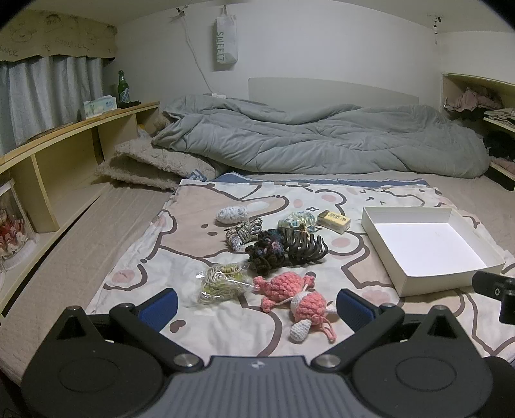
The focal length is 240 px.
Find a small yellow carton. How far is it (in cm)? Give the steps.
Position in the image: (333, 221)
Opposite edges: (318, 214), (349, 227)
Apparent span = √((349 - 318)² + (227 - 214)²) = 34 px
Real span ≈ 8.2 cm
Distance from the camera = focal length · real span / apparent span = 240 · 8.2 / 34 = 57.9 cm
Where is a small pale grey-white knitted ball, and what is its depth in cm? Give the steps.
Position in the image: (231, 214)
Opposite edges: (215, 216), (248, 214)
Apparent span = √((248 - 215)² + (216 - 214)²) = 33 px
Real span ≈ 8.3 cm
Distance from the camera = focal length · real span / apparent span = 240 · 8.3 / 33 = 60.4 cm
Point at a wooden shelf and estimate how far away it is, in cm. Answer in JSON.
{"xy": [80, 127], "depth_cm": 60.1}
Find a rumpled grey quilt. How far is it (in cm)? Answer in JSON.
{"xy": [322, 141], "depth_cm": 96.5}
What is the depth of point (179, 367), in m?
0.058
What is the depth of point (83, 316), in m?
0.074
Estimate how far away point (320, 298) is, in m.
0.334
